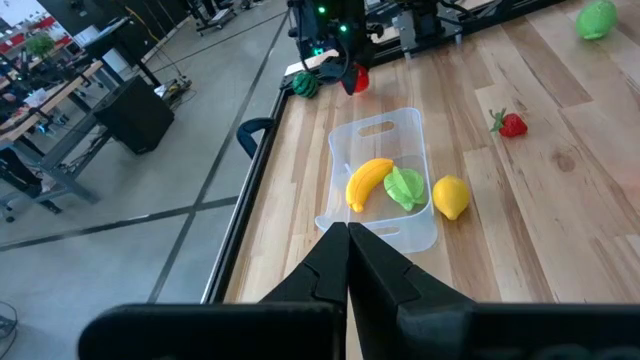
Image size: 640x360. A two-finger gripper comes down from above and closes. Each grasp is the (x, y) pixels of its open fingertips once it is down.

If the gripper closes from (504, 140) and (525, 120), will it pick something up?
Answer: Yes

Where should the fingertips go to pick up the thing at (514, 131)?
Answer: [[488, 137], [533, 117]]

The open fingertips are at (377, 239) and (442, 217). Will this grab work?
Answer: Yes

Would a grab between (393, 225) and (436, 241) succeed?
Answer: No

